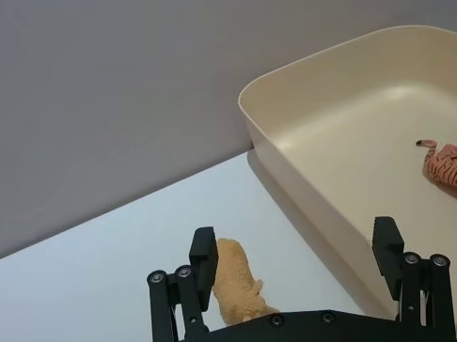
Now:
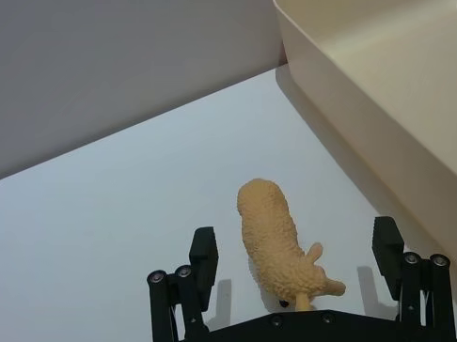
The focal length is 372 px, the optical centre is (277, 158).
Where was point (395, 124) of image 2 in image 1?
[319, 193]
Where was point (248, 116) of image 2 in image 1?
[223, 192]
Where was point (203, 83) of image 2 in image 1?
[187, 167]
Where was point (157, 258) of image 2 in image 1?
[147, 310]
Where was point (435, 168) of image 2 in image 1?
[346, 223]
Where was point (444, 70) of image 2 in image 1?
[377, 148]
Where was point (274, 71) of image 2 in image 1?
[246, 154]
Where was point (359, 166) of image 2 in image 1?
[310, 228]
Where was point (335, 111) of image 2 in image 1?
[286, 185]
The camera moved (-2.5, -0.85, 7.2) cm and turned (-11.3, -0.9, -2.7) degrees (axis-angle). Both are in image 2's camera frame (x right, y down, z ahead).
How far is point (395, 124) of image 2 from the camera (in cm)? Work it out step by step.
Same point in image 1: (319, 193)
Lens distortion: small
Corrected for the turn = (319, 193) rotated by (11.3, 0.9, 2.7) degrees = (325, 122)
Shift in x = 325 - 395 = -70 px
Pixels from centre = 325 - 277 = 48 px
Depth = (focal length · move right - pixels from centre · move ahead) / shift = (372 · (-2.5) - 48 · 7.2) / (-70) = (-930 - 345.6) / (-70) = -1275.6 / (-70) = 18.2 cm
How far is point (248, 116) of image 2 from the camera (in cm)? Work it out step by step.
Same point in image 1: (223, 192)
Lens distortion: small
Corrected for the turn = (223, 192) rotated by (11.3, 0.9, 2.7) degrees = (229, 116)
Shift in x = 229 - 248 = -19 px
Pixels from centre = 229 - 277 = -48 px
Depth = (focal length · move right - pixels from centre · move ahead) / shift = (372 · (-2.5) - (-48) · 7.2) / (-19) = (-930 - (-345.6)) / (-19) = -584.4 / (-19) = 30.8 cm
